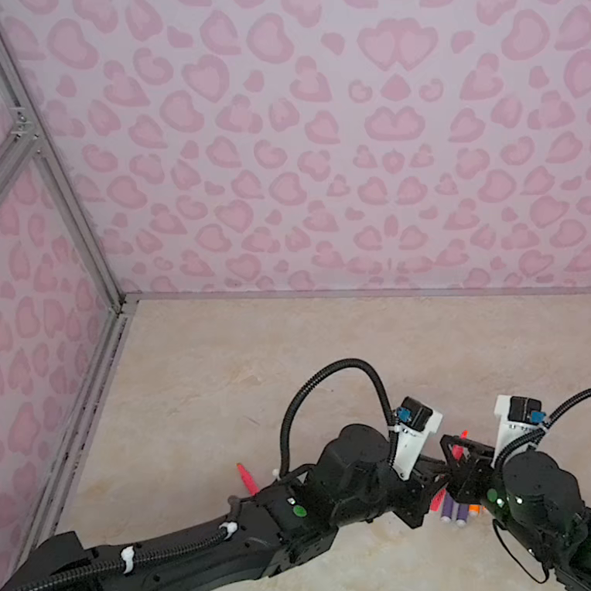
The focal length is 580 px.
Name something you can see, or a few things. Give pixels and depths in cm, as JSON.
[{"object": "diagonal aluminium frame bar", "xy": [10, 161], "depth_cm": 87.1}]
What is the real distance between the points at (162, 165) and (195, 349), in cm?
35.2
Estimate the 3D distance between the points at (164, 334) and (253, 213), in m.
0.311
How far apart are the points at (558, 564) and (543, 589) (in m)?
0.303
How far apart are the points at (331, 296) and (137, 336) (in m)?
0.408
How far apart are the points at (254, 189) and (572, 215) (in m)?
0.611
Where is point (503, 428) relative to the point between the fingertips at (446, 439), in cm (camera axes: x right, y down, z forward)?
5.6, -2.9, -8.9
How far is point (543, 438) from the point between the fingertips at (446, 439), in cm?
14.8
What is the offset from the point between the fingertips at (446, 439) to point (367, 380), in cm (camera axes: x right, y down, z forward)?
-10.9, -8.9, -13.7
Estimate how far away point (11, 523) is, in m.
0.934
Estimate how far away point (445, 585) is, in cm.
85.6
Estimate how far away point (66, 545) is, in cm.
45.6
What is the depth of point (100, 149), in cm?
100.7
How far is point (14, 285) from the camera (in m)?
0.941
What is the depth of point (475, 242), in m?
1.176
